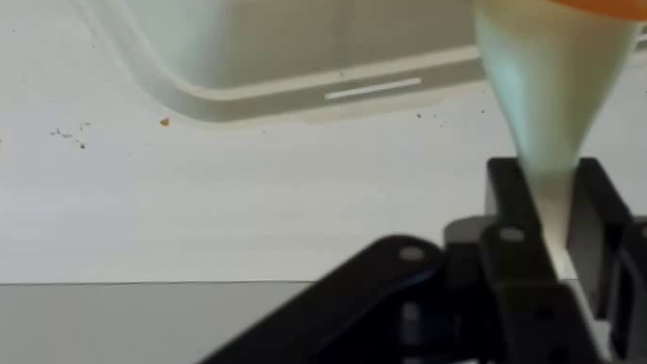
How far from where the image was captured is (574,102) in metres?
0.153

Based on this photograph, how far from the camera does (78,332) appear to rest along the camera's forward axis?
45.5 centimetres

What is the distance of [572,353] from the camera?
0.087m

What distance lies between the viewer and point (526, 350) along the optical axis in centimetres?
8.8

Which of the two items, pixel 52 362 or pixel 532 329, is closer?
pixel 532 329

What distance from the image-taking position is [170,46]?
0.249m

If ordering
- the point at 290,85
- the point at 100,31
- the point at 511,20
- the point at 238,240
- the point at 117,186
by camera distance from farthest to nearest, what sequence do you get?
the point at 238,240 → the point at 117,186 → the point at 290,85 → the point at 100,31 → the point at 511,20

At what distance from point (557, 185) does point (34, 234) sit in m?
0.352

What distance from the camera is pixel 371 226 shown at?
1.288ft

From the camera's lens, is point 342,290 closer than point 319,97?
Yes

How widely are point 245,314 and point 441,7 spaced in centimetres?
26.5

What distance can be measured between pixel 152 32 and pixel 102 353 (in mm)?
263

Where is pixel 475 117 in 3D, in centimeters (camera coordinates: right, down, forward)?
(7.0, -2.9, 31.4)

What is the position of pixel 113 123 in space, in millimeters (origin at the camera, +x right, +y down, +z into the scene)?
(-99, -28, 347)

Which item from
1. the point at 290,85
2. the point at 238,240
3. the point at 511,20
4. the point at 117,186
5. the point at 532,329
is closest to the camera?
the point at 532,329

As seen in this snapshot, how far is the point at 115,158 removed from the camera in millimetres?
369

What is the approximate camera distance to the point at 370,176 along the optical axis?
357mm

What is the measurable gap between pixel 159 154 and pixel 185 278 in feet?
0.405

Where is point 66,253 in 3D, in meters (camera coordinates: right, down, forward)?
(-0.152, 0.042, 0.447)

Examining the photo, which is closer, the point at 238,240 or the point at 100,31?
the point at 100,31

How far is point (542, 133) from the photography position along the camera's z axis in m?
0.157

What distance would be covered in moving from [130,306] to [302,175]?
0.550 ft

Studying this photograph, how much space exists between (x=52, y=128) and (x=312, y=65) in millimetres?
162
